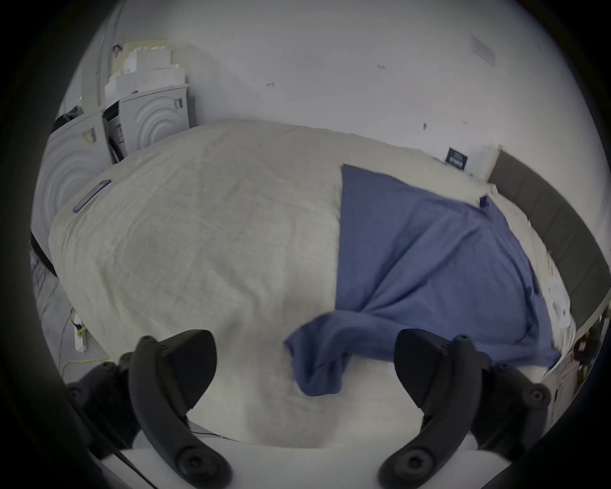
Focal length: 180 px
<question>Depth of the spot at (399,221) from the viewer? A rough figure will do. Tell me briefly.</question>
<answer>The spot at (399,221) sits about 0.29 meters away.</answer>
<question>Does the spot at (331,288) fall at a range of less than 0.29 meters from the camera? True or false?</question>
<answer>True</answer>
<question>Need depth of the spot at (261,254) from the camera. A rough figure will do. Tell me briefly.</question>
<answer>Somewhere near 0.21 meters.</answer>
